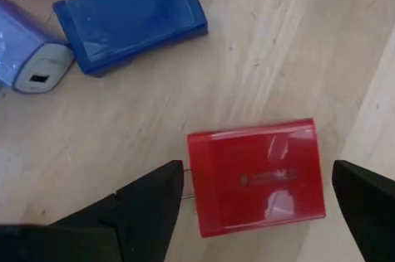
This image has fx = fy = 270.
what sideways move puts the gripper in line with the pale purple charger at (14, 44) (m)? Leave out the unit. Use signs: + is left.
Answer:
0.093
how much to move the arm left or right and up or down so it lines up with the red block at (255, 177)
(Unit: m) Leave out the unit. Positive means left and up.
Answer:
(0.001, -0.002)
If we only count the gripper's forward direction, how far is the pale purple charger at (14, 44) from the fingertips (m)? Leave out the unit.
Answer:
0.010
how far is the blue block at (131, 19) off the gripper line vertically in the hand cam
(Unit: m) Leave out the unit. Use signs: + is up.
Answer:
0.058
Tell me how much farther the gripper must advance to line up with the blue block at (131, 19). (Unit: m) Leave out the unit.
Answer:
0.027
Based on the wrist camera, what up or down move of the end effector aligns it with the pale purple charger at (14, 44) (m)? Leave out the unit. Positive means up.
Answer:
0.049
